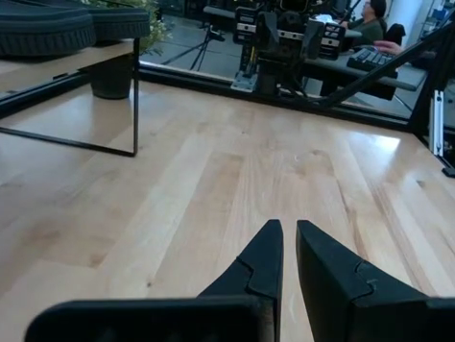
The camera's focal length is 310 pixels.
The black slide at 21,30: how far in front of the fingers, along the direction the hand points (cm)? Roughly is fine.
~13 centimeters.
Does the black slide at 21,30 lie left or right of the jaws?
Left.
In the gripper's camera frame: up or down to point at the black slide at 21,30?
Up.
